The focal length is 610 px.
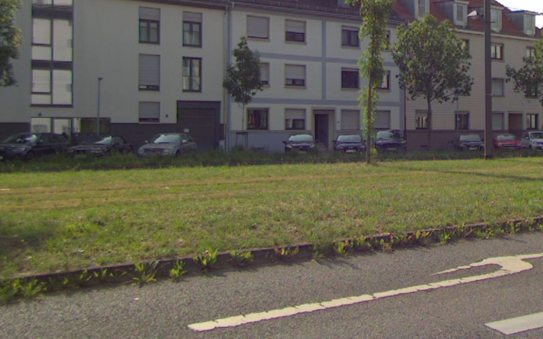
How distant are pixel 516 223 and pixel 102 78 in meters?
33.4

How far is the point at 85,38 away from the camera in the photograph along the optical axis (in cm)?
3774

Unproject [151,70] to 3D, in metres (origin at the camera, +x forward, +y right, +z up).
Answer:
(39.57, -7.29, 5.98)

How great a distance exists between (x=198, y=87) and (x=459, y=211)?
33.7 meters

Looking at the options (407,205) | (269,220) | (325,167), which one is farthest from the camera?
(325,167)

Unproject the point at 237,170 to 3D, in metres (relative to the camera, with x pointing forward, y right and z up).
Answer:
(17.20, -0.87, -0.01)

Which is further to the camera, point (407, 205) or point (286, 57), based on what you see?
point (286, 57)

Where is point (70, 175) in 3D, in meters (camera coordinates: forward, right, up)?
(15.84, -4.72, -0.10)

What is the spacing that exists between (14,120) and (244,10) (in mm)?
15270

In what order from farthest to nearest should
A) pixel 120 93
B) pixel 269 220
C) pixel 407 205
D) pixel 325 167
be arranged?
1. pixel 120 93
2. pixel 325 167
3. pixel 407 205
4. pixel 269 220

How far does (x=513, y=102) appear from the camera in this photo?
53.2 metres

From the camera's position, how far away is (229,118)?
4180 cm

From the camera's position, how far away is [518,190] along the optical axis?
10.1 meters

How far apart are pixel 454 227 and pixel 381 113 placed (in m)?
40.2

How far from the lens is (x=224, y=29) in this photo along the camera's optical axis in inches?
1623

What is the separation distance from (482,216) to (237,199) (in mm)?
3908

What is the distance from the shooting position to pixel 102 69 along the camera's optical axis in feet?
126

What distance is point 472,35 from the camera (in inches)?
1992

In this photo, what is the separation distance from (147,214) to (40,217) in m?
1.38

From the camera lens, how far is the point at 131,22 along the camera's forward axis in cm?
3875

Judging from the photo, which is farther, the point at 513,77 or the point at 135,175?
the point at 513,77

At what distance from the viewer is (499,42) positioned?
52.1 m

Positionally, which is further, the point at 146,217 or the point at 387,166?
the point at 387,166
